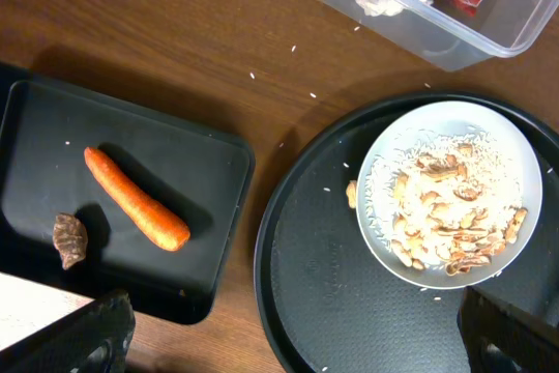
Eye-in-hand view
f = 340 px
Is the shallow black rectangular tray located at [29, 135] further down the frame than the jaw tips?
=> no
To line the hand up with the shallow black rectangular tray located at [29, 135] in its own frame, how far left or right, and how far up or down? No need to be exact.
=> left by 11 inches / down by 1 inch
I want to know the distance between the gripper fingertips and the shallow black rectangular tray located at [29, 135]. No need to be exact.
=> 15 inches
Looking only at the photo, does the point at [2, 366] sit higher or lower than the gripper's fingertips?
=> lower
